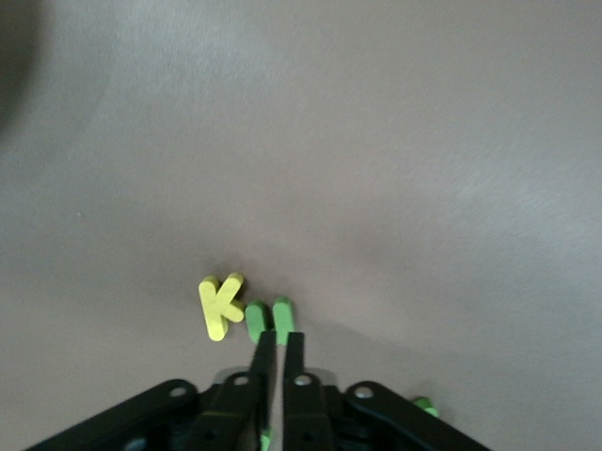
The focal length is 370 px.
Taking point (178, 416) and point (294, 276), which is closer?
point (178, 416)

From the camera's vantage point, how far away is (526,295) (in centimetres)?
18.3

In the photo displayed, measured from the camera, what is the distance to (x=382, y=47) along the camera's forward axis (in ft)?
0.532

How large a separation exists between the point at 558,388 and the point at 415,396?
75 mm

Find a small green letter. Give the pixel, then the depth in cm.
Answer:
[254, 321], 18.7 cm

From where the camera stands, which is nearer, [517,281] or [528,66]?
[528,66]

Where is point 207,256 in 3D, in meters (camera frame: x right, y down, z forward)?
(-0.050, 0.014, 0.189)

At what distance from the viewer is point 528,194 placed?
0.172 meters

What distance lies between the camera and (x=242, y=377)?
0.119 metres

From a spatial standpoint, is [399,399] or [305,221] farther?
[305,221]

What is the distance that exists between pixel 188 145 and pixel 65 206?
0.245ft

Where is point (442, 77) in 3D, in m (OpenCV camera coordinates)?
(0.062, -0.069, 0.163)

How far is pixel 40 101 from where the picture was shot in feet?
0.579

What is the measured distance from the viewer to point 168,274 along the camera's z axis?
193mm

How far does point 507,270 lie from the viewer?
18.1 cm

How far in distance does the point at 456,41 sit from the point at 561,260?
0.117 m

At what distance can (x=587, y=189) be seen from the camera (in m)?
0.170

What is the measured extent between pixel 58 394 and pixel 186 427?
15.9 cm
